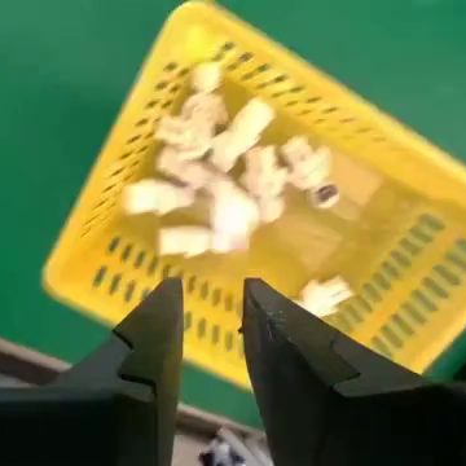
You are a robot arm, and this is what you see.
- Is the separation between the yellow tray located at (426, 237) and the tool tip below 28 centimetres?
- Yes.
